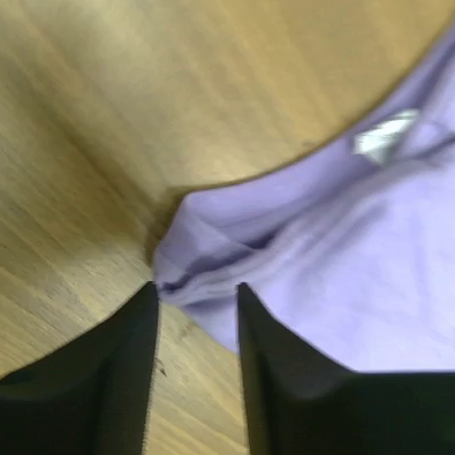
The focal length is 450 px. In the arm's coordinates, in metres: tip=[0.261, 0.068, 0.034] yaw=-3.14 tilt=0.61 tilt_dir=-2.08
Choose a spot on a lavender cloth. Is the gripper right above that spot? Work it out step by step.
Lavender cloth: pixel (426, 262)
Where the gripper would land: (176, 255)
Gap right in the image ~ 0.130 m
Gap up in the image ~ -0.024 m
Image right, in the arm's axes = (cos(yaw), sin(yaw)) = (cos(-3.14), sin(-3.14)) = (-1.000, -0.002)
Image up, in the arm's axes = (-sin(yaw), cos(yaw)) = (0.002, -1.000)
Move = gap right * image right + gap up * image up = 0.130 * (-1.000, -0.002) + (-0.024) * (0.002, -1.000) = (-0.130, 0.024) m
Target = tip + move = (0.261, 0.068) + (-0.130, 0.024) = (0.131, 0.092) m
Distance to move = sqrt((-0.130)**2 + 0.024**2) = 0.132 m
Lined up (within 0.02 m)? 0.132 >= 0.02, so no
